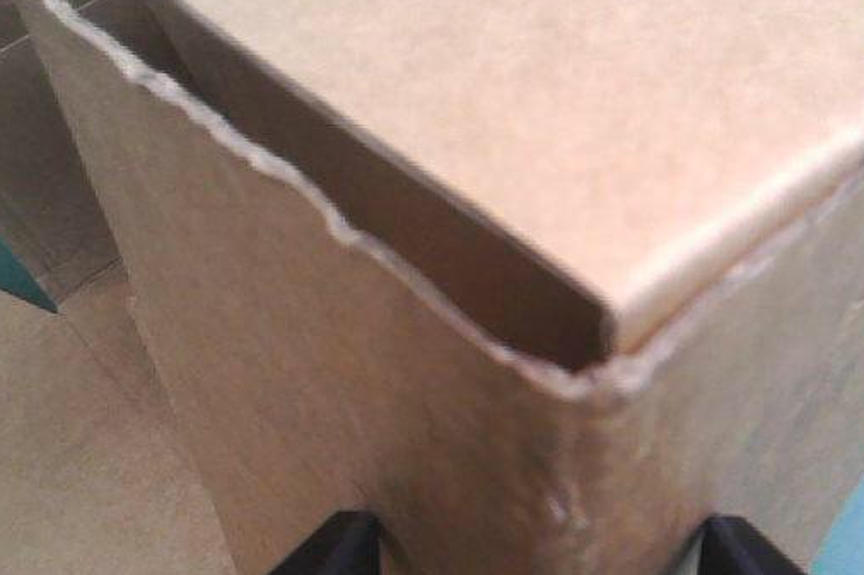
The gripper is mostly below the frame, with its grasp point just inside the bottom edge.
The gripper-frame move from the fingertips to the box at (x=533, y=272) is 0.1 cm left, 5.1 cm up and 2.3 cm back.
